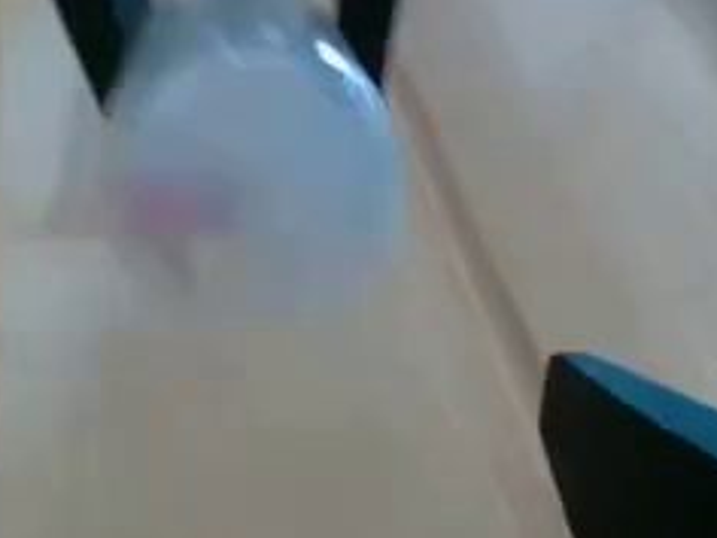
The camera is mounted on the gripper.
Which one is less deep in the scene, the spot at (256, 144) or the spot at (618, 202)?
The spot at (256, 144)
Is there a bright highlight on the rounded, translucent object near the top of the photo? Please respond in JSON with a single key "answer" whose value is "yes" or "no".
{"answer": "yes"}
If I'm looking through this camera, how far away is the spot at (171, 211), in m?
0.106 metres
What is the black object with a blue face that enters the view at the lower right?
Part of the gripper
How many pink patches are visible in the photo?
There is one pink patch.
